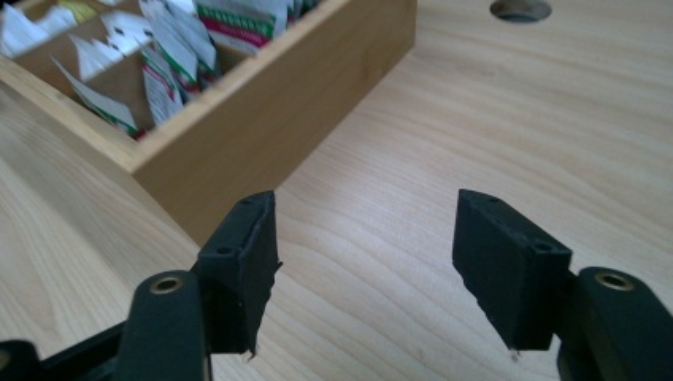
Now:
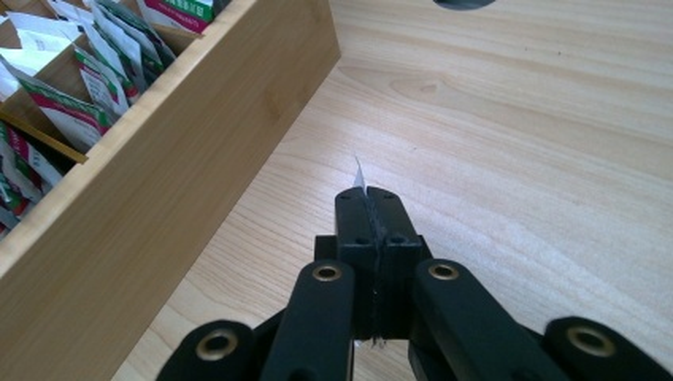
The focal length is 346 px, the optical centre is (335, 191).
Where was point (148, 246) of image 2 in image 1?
[271, 143]
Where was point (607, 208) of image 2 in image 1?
[635, 164]
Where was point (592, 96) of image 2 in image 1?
[624, 89]
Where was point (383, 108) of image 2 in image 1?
[450, 84]
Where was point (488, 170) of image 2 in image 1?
[538, 132]
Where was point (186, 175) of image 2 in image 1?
[306, 95]
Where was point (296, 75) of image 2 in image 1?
[385, 47]
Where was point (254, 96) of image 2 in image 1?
[359, 51]
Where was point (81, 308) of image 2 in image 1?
[225, 171]
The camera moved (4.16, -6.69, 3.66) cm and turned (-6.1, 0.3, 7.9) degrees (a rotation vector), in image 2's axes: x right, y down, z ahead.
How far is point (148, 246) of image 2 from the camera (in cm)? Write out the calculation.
Same point in image 1: (271, 143)
Lens distortion: small
Corrected for the turn = (271, 143) rotated by (6.1, -0.3, -7.9) degrees = (259, 114)
Shift in y = 114 - 246 = -132 px
Pixels from centre = 114 - 191 = -77 px
Depth = (focal length × move down - pixels from centre × move ahead) / shift = (346 × (-6.69) - (-77) × 3.66) / (-132) = (-2314.74 - (-281.82)) / (-132) = -2032.92 / (-132) = 15.4 cm
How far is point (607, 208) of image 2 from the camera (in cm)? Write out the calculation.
Same point in image 1: (635, 164)
Lens distortion: small
Corrected for the turn = (635, 164) rotated by (6.1, -0.3, -7.9) degrees = (629, 85)
Shift in y = 85 - 208 = -123 px
Pixels from centre = 85 - 191 = -106 px
Depth = (focal length × move down - pixels from centre × move ahead) / shift = (346 × (-6.69) - (-106) × 3.66) / (-123) = (-2314.74 - (-387.96)) / (-123) = -1926.78 / (-123) = 15.7 cm
